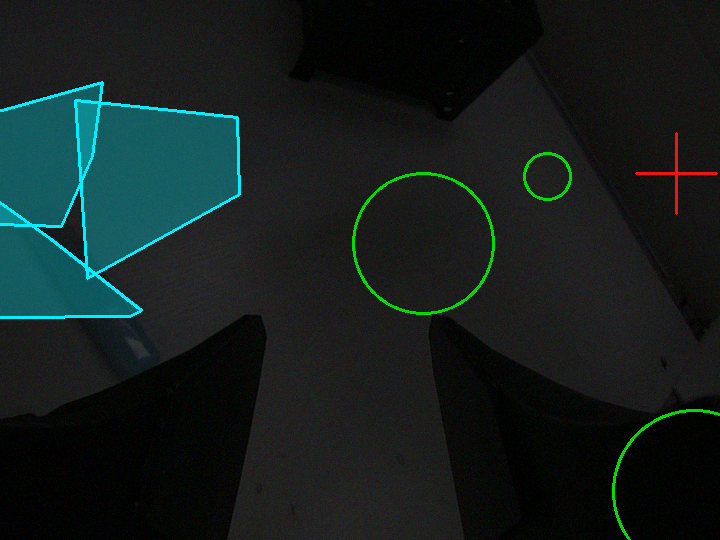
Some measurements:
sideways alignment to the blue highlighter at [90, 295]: left by 16 cm
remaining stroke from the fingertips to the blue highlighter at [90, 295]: 7 cm
